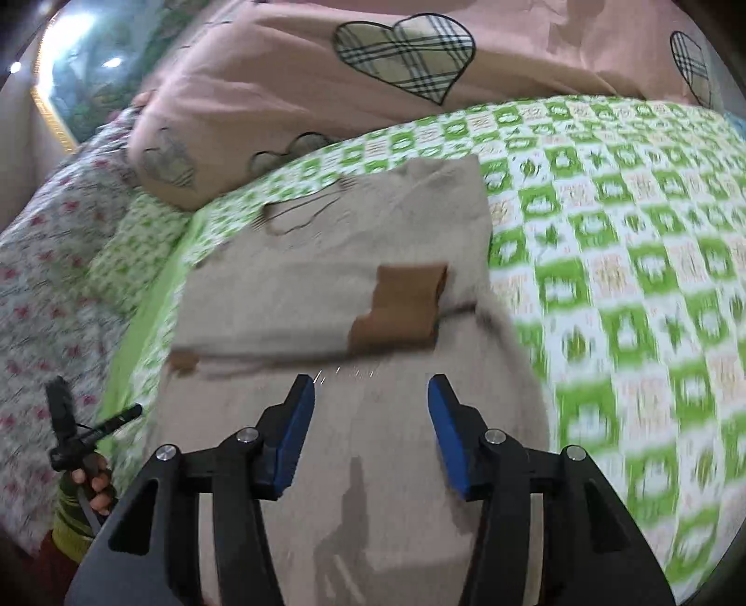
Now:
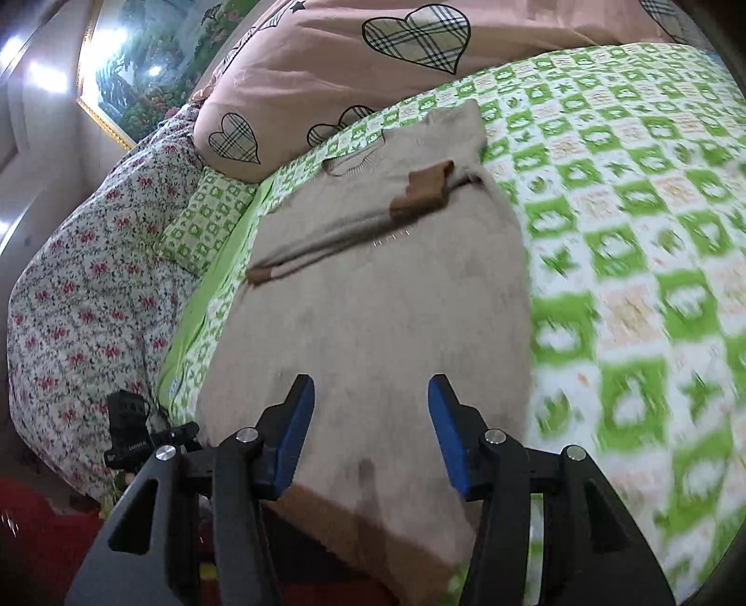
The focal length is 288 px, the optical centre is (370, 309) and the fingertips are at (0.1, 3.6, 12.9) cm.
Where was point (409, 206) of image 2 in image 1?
[378, 339]
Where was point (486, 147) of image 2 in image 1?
[492, 240]
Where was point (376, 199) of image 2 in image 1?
[330, 304]
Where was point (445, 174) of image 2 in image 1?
[433, 292]
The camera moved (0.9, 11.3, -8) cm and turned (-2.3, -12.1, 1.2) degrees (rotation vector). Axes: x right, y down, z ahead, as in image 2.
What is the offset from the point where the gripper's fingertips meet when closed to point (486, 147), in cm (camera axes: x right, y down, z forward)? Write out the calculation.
Same point in image 1: (492, 240)
Lens distortion: too large to triangulate
Depth: about 24.8 cm
Right of the camera: about 12.1 cm
Down from the camera: about -16.9 cm
Offset = (right, down, depth) - fingertips = (12.1, -16.9, 24.8) - (0.1, 3.6, 12.9) = (12.0, -20.5, 11.9) cm
If I closed now, would that point be between the fingertips? no
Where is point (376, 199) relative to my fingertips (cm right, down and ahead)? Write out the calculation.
Same point in image 1: (330, 304)
Lens distortion: small
Corrected for the turn = (330, 304) rotated by (2.3, 12.1, -1.2) degrees = (391, 293)
Parallax in y = 293 - 199 = 94 px
Pixels from centre = 293 - 309 = -16 px
Depth = (focal length * move down - pixels from centre * move ahead) / parallax = (288 * 11.3 - (-16) * (-8)) / 94 = (3254.4 - 128) / 94 = 3126.4 / 94 = 33.3 cm
Right of the camera: about 0.8 cm
Down from the camera: about -13.3 cm
Offset = (right, down, depth) - fingertips = (0.8, -13.3, 33.3) - (0.1, 3.6, 12.9) = (0.7, -16.9, 20.4) cm
If I closed now, would that point be between the fingertips? no
